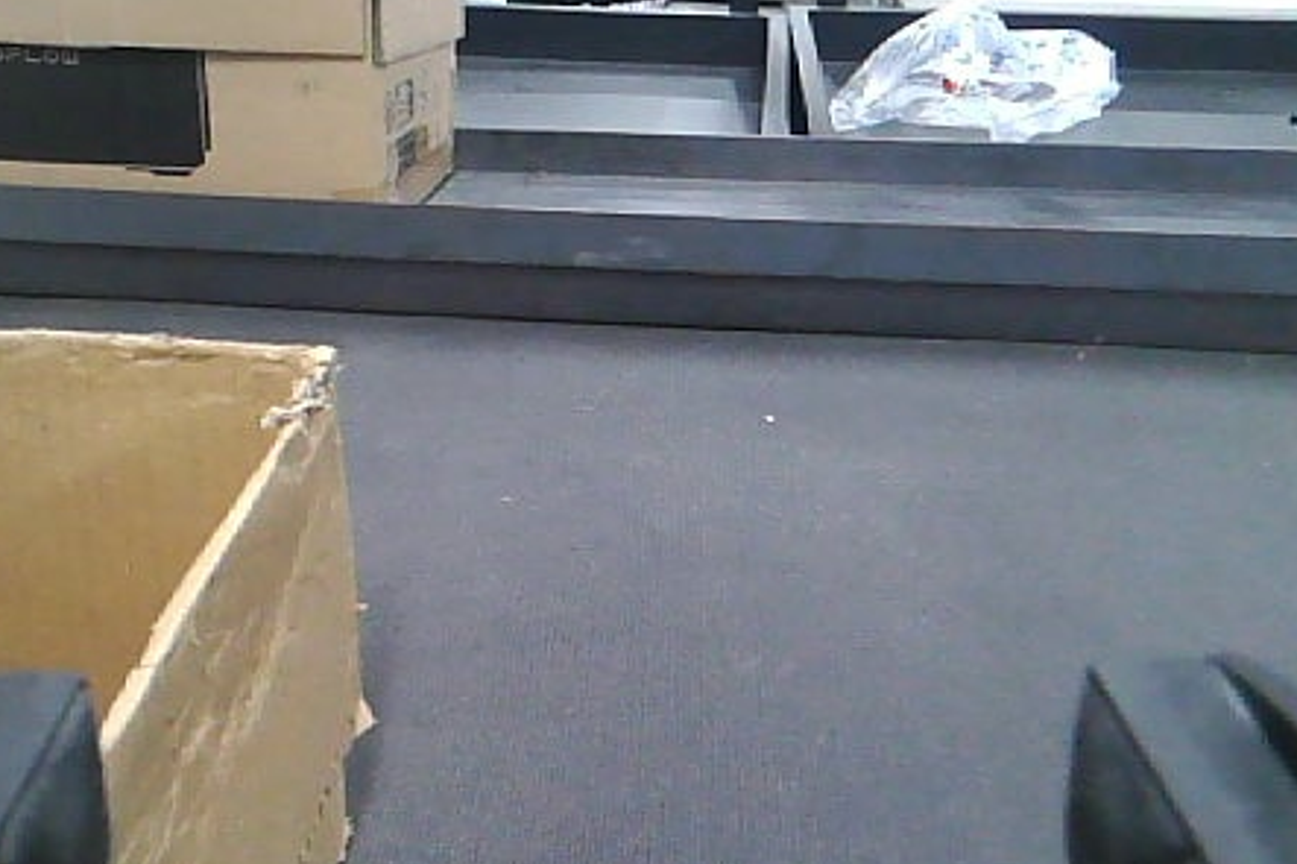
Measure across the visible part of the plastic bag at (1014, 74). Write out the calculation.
Real size ≈ 27.7 cm
Edges: (858, 66), (1121, 80)
Size in pixels = √((1121 − 858)² + (80 − 66)²) = 263 px
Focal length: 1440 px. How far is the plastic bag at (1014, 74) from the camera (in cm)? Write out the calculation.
Distance = focal length × real size ÷ size in pixels = 1440 × 27.7 ÷ 263 = 151.7 cm
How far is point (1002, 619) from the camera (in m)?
0.642
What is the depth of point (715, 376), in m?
0.849
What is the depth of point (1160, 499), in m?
0.730
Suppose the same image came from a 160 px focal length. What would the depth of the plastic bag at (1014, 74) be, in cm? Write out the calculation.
Distance = focal length × real size ÷ size in pixels = 160 × 27.7 ÷ 263 = 16.9 cm
